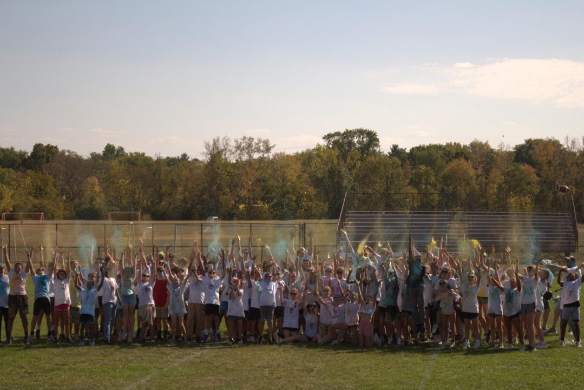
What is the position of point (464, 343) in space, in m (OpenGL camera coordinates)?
(3.39, -2.92, -12.14)

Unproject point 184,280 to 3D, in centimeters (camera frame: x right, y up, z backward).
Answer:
(-220, -176, -1284)

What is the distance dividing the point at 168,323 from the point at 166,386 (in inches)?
205

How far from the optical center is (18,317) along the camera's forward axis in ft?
54.1

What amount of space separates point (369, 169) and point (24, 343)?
51.4 m

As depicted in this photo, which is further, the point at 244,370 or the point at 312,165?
the point at 312,165

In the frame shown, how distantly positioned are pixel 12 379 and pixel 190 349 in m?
3.39

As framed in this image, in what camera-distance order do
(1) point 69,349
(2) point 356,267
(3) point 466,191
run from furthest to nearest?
(3) point 466,191 → (2) point 356,267 → (1) point 69,349

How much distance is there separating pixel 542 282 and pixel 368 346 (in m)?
3.92

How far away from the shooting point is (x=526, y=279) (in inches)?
470

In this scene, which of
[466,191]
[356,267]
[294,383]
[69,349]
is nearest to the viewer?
[294,383]

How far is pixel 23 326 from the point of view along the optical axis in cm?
1293

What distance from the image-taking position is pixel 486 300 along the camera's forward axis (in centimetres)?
1288

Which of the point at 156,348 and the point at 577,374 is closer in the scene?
the point at 577,374

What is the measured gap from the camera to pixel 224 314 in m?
13.4

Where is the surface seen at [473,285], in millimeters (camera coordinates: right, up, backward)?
(3525, -1757, -12032)

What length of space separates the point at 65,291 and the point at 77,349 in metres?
1.34

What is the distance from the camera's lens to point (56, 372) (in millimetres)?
10308

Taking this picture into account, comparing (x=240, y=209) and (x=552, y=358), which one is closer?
(x=552, y=358)

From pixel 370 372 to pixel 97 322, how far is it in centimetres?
614

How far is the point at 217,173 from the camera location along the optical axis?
69162 millimetres

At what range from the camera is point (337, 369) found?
10381mm

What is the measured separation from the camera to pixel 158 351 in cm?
1198
